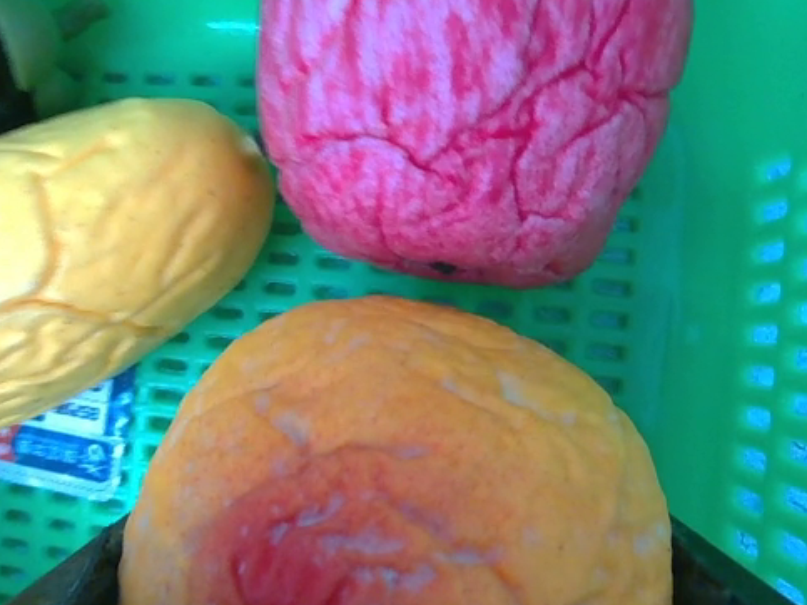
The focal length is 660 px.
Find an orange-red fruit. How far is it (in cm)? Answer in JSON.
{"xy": [393, 517], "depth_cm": 6.7}
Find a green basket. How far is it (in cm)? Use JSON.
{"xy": [794, 233], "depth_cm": 10.8}
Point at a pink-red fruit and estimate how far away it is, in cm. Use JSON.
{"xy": [477, 82], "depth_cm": 8.4}
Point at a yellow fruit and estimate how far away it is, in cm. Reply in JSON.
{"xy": [25, 274], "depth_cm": 10.5}
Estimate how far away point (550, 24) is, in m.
0.083
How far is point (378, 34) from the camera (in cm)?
8.4
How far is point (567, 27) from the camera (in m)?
0.084
